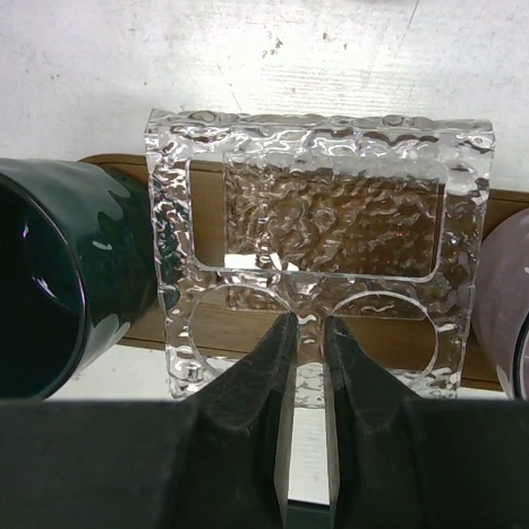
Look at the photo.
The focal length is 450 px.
what's the forward distance to the green mug from the fingertips along the gripper's pointing direction
a. 15 cm b. 6 cm c. 9 cm
b.
How big is the sideways gap from the hand to the green mug, and which way?
a. 13 cm to the left b. 13 cm to the right
a.
